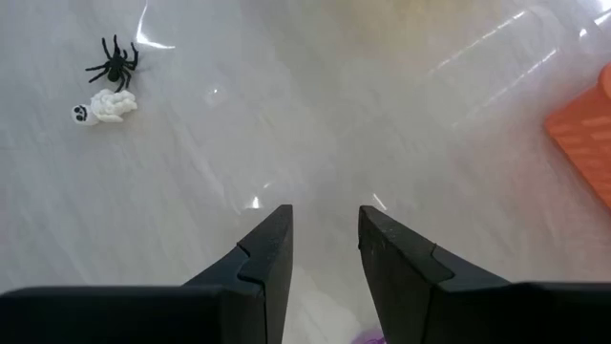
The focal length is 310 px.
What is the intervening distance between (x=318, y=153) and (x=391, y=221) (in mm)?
90

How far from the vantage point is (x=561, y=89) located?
0.173 metres

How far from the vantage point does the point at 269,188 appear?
0.582 feet

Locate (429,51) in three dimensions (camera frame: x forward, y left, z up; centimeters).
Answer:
(17.9, -7.2, 7.0)

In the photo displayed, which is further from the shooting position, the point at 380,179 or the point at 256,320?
the point at 380,179

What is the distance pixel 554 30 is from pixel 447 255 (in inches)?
7.16

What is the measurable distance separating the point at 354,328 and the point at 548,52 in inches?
7.47

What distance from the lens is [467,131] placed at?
174 mm

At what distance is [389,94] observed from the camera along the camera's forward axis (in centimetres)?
17.8

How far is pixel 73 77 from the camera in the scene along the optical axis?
0.189 m

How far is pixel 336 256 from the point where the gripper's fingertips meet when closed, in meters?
0.070

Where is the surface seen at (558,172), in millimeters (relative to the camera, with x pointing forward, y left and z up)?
(169, -140, -1)

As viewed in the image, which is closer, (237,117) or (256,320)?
(256,320)

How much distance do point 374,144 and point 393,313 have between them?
11.1 cm

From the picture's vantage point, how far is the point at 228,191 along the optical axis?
0.585 ft

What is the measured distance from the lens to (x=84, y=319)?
0.034m

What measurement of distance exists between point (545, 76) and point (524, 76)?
1.1 centimetres

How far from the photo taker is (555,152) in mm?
170

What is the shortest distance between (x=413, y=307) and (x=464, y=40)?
6.57 inches

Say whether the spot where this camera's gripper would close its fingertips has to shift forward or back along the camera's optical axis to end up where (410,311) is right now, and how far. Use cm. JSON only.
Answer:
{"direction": "back", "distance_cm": 3.9}

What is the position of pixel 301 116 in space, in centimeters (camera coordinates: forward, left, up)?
(18.0, 0.2, 3.2)

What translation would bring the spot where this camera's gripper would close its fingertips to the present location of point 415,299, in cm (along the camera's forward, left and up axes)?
(-4.2, -1.4, -0.9)

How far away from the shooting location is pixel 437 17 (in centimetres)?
18.0

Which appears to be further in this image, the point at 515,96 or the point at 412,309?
the point at 515,96

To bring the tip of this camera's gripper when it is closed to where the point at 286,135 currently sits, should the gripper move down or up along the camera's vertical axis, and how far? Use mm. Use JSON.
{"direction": "up", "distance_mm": 39}
